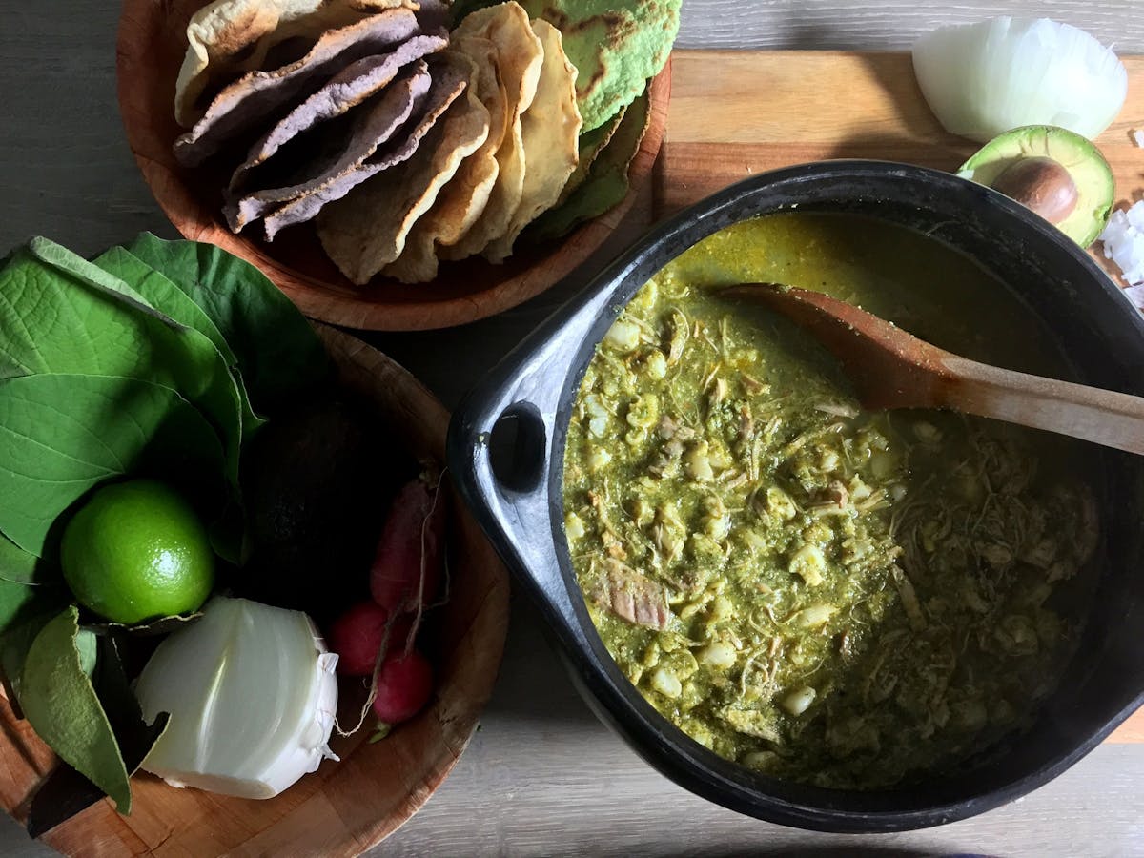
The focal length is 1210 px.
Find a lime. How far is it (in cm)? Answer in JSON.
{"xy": [137, 553], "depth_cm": 41.4}
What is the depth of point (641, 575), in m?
0.454
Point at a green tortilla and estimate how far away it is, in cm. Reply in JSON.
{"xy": [599, 177], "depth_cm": 46.4}
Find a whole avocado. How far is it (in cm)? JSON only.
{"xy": [318, 504], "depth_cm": 43.5}
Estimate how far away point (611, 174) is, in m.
0.463
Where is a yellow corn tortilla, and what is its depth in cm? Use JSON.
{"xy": [467, 177], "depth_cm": 44.3}
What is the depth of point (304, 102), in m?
0.429
